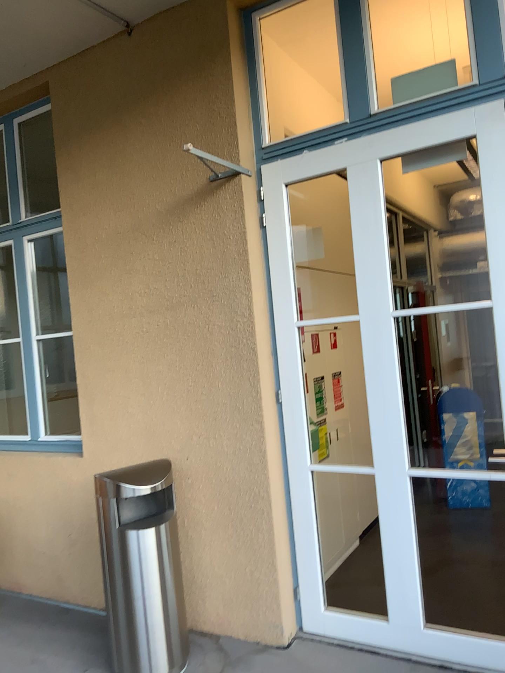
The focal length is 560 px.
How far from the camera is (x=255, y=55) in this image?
10.2 feet

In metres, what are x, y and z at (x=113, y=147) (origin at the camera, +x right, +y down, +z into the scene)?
(-0.86, -1.13, 3.46)

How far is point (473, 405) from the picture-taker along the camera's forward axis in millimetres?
4992

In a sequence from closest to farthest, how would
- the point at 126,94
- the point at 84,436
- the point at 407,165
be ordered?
the point at 407,165 → the point at 126,94 → the point at 84,436

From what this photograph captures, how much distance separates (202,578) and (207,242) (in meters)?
1.91

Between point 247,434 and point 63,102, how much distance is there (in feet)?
8.13

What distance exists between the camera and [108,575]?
2.73 meters

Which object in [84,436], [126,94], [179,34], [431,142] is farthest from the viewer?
[84,436]

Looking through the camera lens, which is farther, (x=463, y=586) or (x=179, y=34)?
(x=463, y=586)

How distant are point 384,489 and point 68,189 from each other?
2.67 meters

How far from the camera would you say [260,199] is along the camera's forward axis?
123 inches

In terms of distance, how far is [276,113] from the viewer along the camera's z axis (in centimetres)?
404

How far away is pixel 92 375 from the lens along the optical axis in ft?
11.8

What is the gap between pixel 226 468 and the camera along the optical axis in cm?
310

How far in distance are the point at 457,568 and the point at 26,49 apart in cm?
437

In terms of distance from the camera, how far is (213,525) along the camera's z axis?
3.16 meters

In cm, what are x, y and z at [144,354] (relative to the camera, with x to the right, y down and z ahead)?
(-64, 16, 338)

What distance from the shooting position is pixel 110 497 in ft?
9.26

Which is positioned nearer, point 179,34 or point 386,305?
point 386,305

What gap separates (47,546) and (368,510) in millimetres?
2333

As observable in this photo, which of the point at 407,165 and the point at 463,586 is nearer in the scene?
the point at 407,165

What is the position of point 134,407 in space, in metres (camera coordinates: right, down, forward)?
(-0.72, 0.48, 3.43)

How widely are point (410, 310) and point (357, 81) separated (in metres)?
1.20
